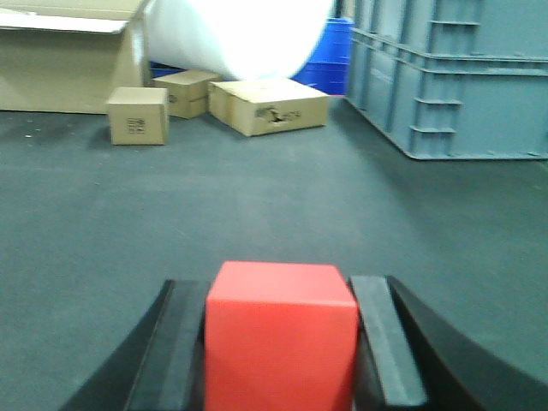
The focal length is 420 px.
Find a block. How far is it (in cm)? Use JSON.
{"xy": [282, 343], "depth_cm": 9.2}
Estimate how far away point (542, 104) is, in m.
0.899
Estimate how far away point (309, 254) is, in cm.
60.2
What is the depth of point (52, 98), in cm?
110.2
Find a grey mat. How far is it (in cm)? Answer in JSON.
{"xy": [258, 215], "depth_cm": 69.7}
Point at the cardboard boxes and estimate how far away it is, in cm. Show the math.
Location: (138, 114)
Endpoints: (108, 116), (168, 116)
Size in the image = 168 - 108 = 60 px
Real size ≈ 12.3 cm
Distance = focal length * real size / size in the image = 420 * 12.3 / 60 = 86.1 cm
